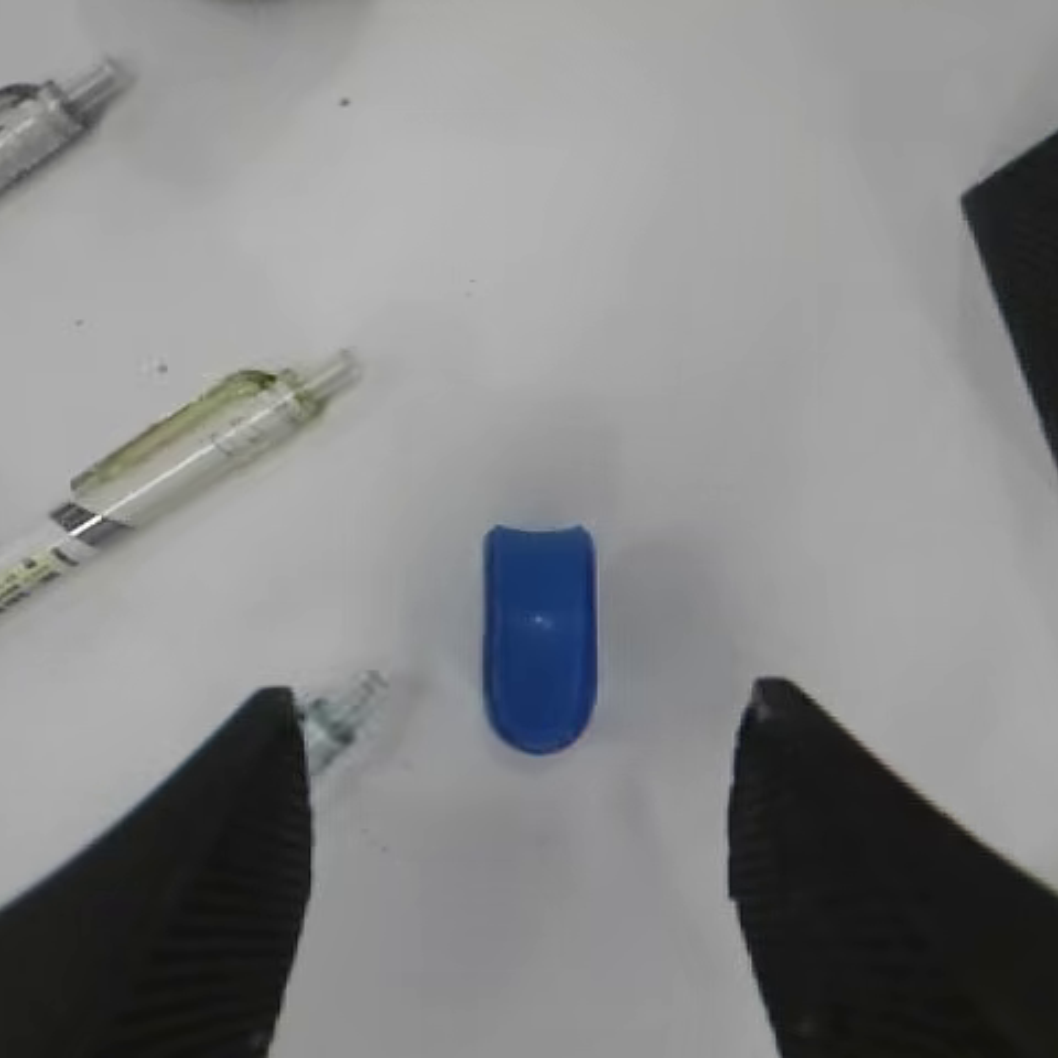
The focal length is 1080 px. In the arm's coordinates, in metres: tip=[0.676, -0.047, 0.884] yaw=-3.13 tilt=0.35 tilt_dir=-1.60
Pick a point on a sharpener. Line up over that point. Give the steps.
Sharpener: pixel (543, 629)
Where the gripper would land: (501, 609)
Gap right in the image ≈ 0.007 m
Gap up in the image ≈ -0.003 m
Image right, in the arm's axes = (cos(yaw), sin(yaw)) = (cos(-3.13), sin(-3.13)) = (-1.000, -0.012)
Image up, in the arm's axes = (-sin(yaw), cos(yaw)) = (0.012, -1.000)
Move = gap right × image right + gap up × image up = 0.007 × (-1.000, -0.012) + (-0.003) × (0.012, -1.000) = (-0.007, 0.003) m
New position = tip + move = (0.676, -0.047) + (-0.007, 0.003) = (0.669, -0.044) m
Distance to move = √((-0.007)² + 0.003²) = 0.008 m
Already lined up (within 0.02 m)? 0.008 < 0.02, so yes
